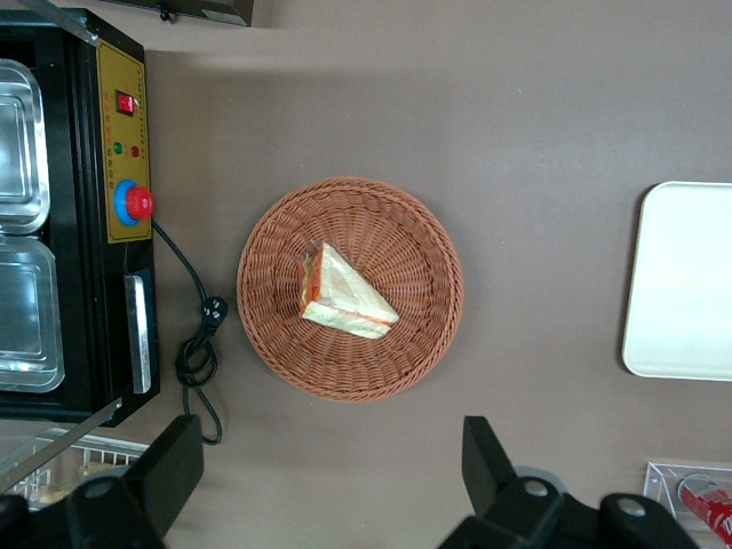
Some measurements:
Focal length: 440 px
> To center the gripper on the basket seen at (382,229), go left or right?
right
> How far must I push the gripper forward so the fingertips line up with the basket seen at (382,229) (centimeters)?
44.3 cm
> How big a vertical shift, in the end effector's frame, aims the gripper at the basket seen at (382,229) (centimeters)?
up by 4.8 cm
